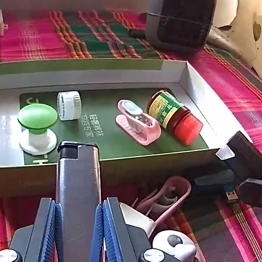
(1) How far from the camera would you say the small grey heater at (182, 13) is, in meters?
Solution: 0.401
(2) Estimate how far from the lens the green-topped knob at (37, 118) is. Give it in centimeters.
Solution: 20.1
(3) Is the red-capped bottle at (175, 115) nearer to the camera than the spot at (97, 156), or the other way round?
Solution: spot at (97, 156)
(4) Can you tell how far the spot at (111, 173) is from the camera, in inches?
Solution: 7.7
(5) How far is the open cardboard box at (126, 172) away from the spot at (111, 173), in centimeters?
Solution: 1.4
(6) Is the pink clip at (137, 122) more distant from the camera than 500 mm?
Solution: No.
